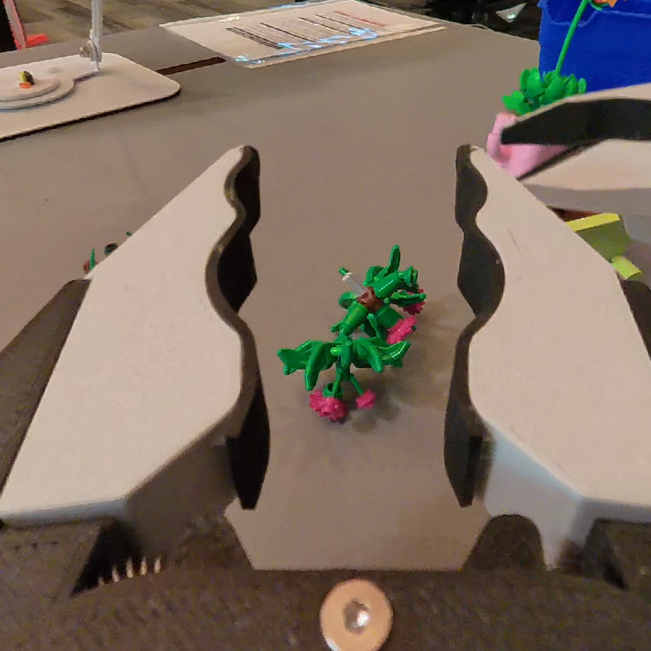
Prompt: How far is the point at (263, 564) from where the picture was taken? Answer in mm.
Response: 193 mm

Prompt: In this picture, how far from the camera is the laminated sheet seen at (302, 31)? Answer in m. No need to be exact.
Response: 0.66 m

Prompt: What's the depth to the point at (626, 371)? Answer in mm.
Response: 78 mm

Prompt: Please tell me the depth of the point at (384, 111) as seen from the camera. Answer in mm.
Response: 462 mm

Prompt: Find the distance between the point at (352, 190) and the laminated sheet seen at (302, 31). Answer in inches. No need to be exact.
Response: 16 in

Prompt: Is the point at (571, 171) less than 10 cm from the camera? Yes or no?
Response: no

